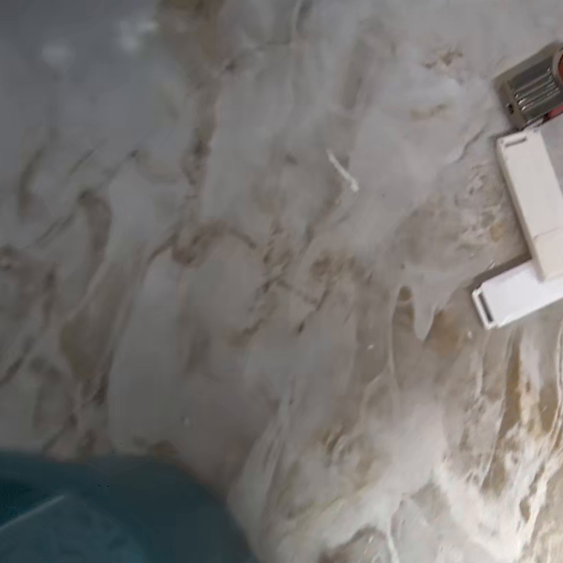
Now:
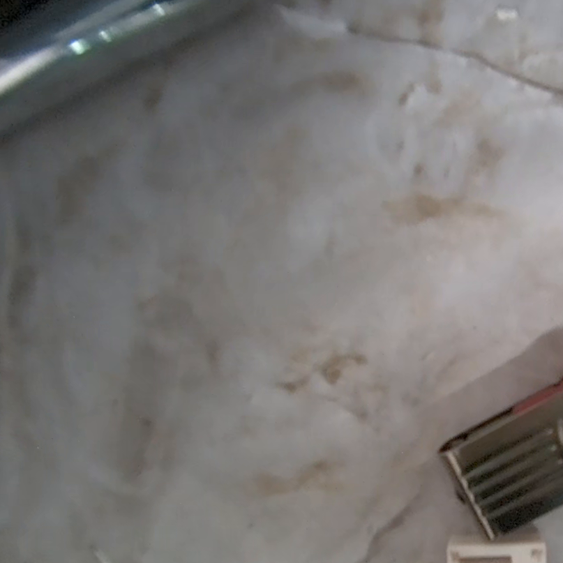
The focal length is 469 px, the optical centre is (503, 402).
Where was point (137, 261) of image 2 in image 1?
[360, 1]
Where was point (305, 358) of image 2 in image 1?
[435, 52]
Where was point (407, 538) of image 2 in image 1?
[481, 147]
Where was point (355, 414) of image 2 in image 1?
[457, 81]
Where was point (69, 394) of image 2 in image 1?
[322, 63]
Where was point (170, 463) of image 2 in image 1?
[368, 101]
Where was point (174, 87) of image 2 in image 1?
out of view
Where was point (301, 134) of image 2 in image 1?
out of view
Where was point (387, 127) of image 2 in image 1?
out of view
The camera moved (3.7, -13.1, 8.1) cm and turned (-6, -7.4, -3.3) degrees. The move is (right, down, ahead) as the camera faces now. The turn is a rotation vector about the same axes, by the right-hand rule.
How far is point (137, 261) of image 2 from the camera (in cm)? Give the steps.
Same point in image 1: (360, 1)
Lens distortion: small, but non-square pixels can throw off triangulation
Depth by eye ≈ 7.5 cm
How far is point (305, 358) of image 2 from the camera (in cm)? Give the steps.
Same point in image 1: (435, 52)
Lens distortion: small, but non-square pixels can throw off triangulation
Depth by eye ≈ 7.8 cm
